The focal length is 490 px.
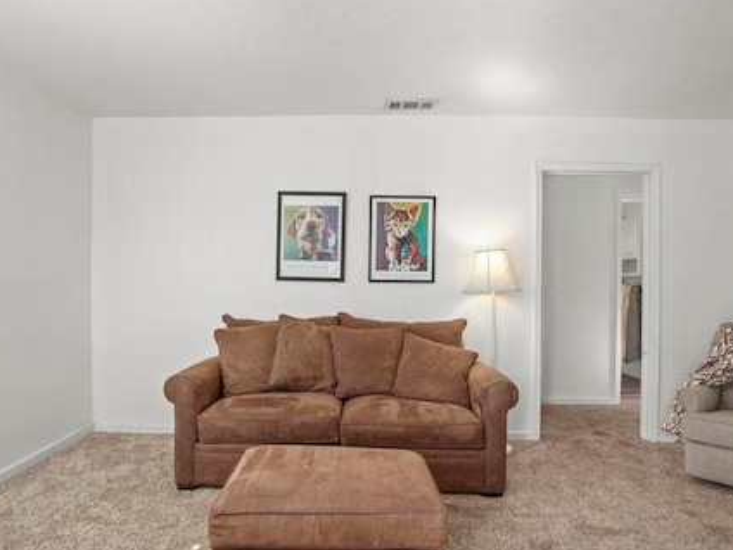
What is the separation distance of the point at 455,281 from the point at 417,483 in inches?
86.8

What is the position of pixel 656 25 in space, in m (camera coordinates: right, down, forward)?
(1.40, -1.21, 2.51)

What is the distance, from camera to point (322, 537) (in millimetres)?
1620

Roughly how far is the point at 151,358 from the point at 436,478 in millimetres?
2387

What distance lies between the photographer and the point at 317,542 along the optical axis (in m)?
1.62

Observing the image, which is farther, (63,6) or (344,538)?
(63,6)

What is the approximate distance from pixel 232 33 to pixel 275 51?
269mm

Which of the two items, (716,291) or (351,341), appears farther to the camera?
(716,291)

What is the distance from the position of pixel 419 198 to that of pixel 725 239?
92.1 inches

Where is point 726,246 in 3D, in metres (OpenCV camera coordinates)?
(2.73, -0.21, 3.89)

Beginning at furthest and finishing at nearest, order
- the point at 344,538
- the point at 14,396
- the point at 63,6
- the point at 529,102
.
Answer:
1. the point at 529,102
2. the point at 14,396
3. the point at 63,6
4. the point at 344,538

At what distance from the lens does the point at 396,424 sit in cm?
275

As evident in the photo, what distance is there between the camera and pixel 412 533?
1.63 m

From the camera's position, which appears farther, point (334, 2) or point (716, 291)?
point (716, 291)

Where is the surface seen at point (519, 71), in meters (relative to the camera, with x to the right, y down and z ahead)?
(0.91, -1.21, 3.04)

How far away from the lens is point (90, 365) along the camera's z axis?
3729 millimetres

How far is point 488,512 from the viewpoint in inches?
99.2

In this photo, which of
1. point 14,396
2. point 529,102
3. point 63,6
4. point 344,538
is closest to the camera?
point 344,538

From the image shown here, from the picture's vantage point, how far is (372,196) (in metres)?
3.85

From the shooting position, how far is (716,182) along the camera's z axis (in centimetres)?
390

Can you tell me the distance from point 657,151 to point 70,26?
3984 millimetres

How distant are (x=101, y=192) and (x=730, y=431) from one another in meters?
4.51

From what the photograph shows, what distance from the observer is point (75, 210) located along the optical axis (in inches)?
139
